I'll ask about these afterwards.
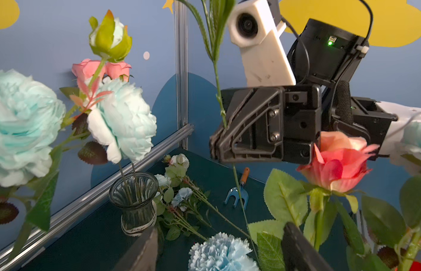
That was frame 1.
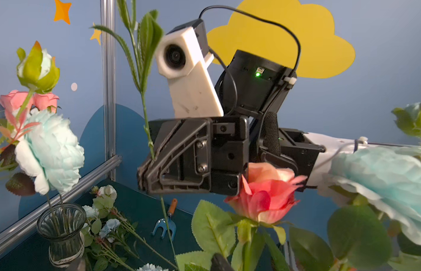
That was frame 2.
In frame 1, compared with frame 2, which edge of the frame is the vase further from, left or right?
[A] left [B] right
A
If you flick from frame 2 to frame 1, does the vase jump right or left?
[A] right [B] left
A
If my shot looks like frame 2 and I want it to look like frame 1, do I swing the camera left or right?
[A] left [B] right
A
